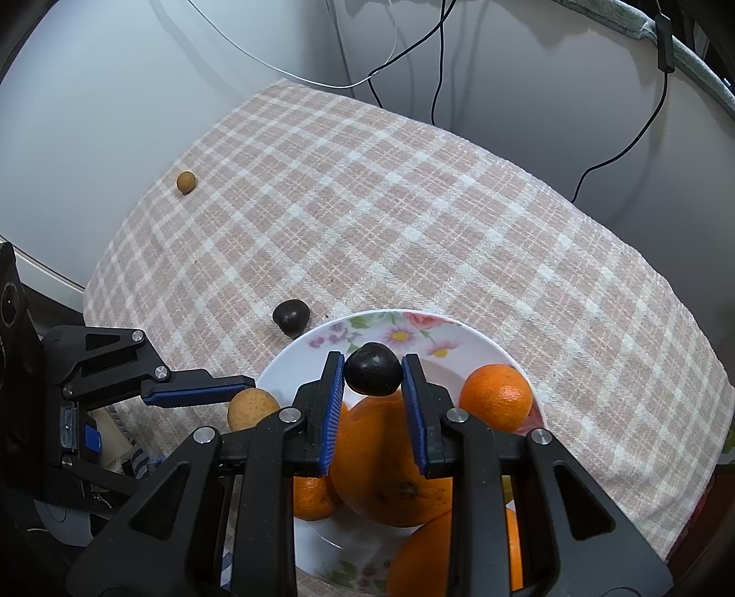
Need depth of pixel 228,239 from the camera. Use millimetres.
236
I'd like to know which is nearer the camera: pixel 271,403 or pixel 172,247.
pixel 271,403
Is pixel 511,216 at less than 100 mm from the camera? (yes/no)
no
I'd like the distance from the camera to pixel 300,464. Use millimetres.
64
